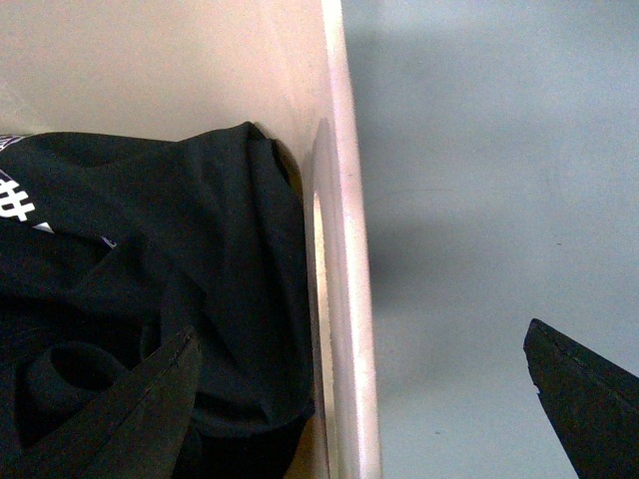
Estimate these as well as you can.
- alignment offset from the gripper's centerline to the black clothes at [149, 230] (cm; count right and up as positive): [-9.6, -2.5]
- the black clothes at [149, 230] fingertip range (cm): 14.3
